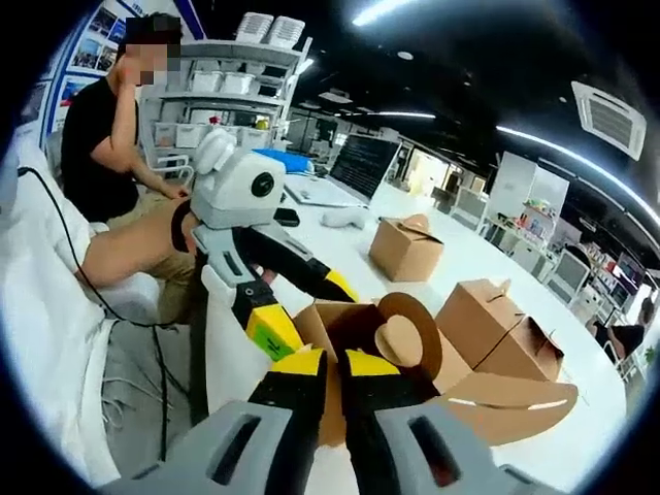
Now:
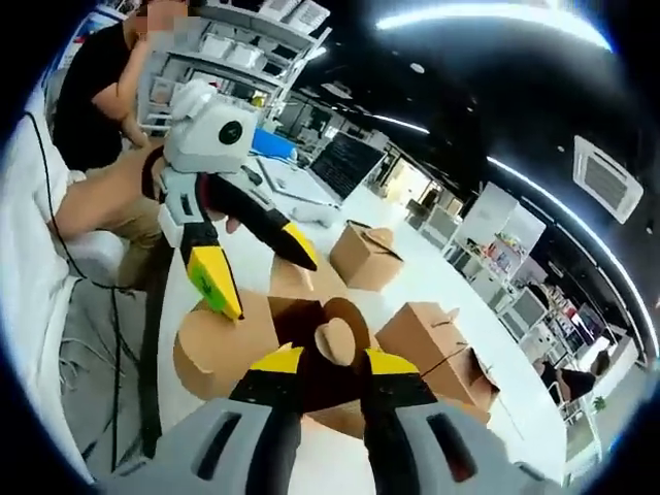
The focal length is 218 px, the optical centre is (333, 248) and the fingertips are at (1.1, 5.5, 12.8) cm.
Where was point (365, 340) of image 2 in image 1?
[432, 330]
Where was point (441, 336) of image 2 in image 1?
[499, 310]
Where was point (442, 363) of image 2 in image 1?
[505, 337]
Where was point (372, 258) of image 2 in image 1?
[413, 246]
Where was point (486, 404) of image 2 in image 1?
[554, 372]
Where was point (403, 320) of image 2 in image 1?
[458, 301]
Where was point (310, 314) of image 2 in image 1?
[366, 317]
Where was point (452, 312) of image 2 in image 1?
[504, 285]
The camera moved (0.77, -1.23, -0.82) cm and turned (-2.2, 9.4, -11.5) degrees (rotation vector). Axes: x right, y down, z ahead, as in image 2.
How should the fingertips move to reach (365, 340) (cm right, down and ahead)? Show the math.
In image 1: (432, 330)
Lens distortion: too large to triangulate
Depth ≈ 13.8 cm
Right of the camera ≈ 2.2 cm
Down from the camera ≈ 6.2 cm
Offset = (right, down, depth) − fingertips = (2.2, 6.2, 13.8) − (1.1, 5.5, 12.8) = (1.1, 0.7, 1.0) cm
If I closed now, would that point be between the fingertips? maybe
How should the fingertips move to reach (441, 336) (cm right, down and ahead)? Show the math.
In image 1: (499, 310)
Lens distortion: too large to triangulate
Depth ≈ 24.1 cm
Right of the camera ≈ 14.1 cm
Down from the camera ≈ 11.4 cm
Offset = (right, down, depth) − fingertips = (14.1, 11.4, 24.1) − (1.1, 5.5, 12.8) = (13.0, 5.9, 11.3) cm
If I closed now, would that point be between the fingertips? no
